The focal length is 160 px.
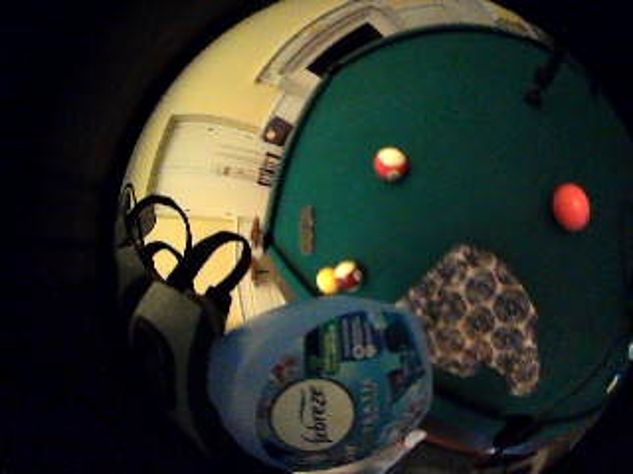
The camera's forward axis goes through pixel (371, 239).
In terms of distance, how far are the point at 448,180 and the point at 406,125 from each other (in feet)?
0.568

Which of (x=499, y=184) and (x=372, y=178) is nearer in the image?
(x=499, y=184)

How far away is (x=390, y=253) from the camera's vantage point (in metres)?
0.294

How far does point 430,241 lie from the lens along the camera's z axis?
249 mm

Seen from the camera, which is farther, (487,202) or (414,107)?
(414,107)

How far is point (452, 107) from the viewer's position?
0.223 meters

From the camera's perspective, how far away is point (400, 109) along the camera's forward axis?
30.5cm

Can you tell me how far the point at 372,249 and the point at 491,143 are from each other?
29.5cm

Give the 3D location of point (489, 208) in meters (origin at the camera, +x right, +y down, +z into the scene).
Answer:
(0.171, -0.044, 0.191)

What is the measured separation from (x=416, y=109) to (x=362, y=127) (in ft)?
0.526

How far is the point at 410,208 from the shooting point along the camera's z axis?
10.80 inches

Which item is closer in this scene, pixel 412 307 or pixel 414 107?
pixel 412 307

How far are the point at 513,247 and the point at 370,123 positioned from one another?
0.425 meters

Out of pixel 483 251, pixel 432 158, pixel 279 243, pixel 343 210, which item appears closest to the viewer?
pixel 483 251

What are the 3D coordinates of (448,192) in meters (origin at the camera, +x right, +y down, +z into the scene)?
(0.122, -0.074, 0.232)

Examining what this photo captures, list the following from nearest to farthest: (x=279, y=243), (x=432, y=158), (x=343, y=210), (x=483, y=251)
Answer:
(x=483, y=251), (x=432, y=158), (x=343, y=210), (x=279, y=243)

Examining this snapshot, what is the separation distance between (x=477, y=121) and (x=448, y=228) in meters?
0.208

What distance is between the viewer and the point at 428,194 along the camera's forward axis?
0.254 metres

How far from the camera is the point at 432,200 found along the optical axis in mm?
249

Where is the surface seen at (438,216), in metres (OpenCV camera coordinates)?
(0.106, -0.036, 0.242)

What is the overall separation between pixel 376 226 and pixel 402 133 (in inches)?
8.34

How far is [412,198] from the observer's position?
0.273 meters

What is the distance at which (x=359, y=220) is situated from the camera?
350 millimetres
